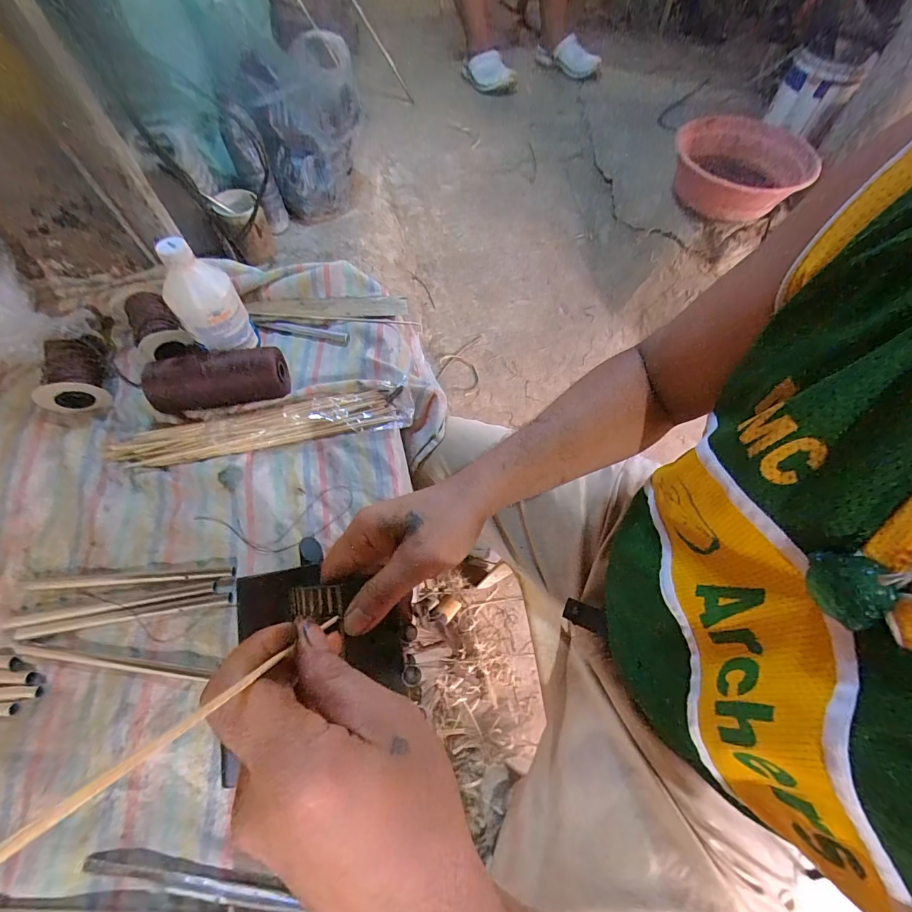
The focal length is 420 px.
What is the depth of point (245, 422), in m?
0.507
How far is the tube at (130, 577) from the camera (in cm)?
43.8
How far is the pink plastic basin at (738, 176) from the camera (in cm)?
103.9
